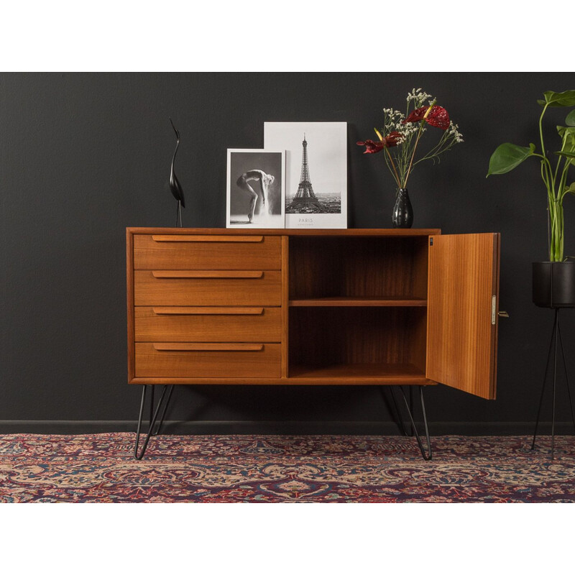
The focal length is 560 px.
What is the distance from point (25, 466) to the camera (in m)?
2.59

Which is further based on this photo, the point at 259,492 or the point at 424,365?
the point at 424,365

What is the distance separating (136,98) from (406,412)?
223 centimetres

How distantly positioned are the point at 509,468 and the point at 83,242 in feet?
7.91

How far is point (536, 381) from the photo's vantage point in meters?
3.05

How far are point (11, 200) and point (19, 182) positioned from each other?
0.35 feet

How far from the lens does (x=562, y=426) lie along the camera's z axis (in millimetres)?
3053

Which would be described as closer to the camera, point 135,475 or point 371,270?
point 135,475

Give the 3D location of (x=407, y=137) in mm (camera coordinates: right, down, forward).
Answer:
(623, -780, 2924)

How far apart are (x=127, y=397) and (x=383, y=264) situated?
1.56 metres

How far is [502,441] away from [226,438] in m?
1.46

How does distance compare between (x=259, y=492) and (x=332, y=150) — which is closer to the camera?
(x=259, y=492)

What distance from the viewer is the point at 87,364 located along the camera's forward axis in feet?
9.97

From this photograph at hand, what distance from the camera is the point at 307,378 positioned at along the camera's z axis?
2.61 meters

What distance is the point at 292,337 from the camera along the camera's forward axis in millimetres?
3016

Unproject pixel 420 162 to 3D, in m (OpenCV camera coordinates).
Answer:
(0.71, -0.66, 2.99)

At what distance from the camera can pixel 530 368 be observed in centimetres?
304

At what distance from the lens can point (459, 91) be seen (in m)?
2.98

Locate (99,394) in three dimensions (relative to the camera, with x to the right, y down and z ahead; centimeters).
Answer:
(-102, 58, 305)

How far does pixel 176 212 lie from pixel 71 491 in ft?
4.75

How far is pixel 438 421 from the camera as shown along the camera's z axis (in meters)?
3.07
